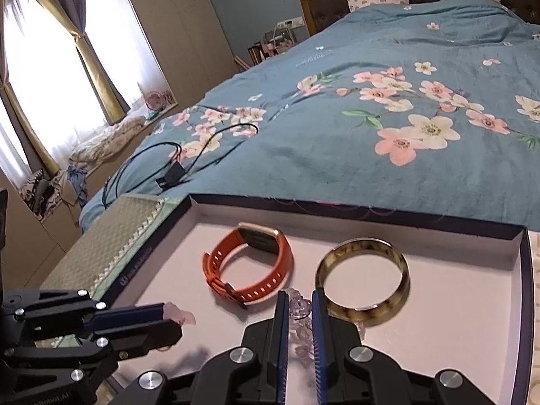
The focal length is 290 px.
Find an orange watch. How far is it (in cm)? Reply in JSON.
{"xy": [263, 238], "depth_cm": 22.1}
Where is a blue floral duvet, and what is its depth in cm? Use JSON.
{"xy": [458, 108], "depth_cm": 45.4}
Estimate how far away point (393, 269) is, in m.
0.189
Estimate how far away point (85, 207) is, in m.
0.870
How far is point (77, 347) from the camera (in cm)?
10.9
